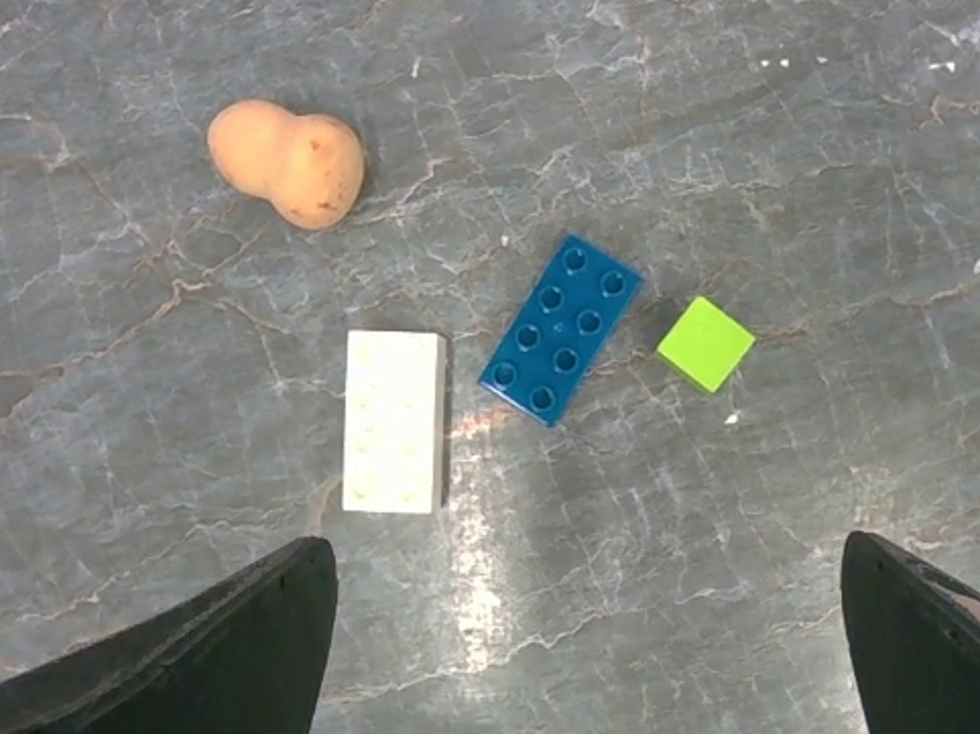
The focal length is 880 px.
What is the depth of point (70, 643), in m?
0.332
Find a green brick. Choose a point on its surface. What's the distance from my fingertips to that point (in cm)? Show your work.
Where the fingertips would meet: pixel (583, 557), depth ≈ 14.9 cm
Green brick: pixel (710, 342), depth ≈ 29.9 cm
Forward = object depth - fingertip depth = 29.9 - 14.9 = 15.0 cm
Right of the fingertips ≈ 4.1 cm
Down from the fingertips ≈ -5.4 cm
Distance = √(forward² + right² + down²) = √(15.0² + 4.1² + (-5.4)²) = 16.5 cm
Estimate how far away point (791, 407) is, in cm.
32.4
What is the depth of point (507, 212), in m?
0.325
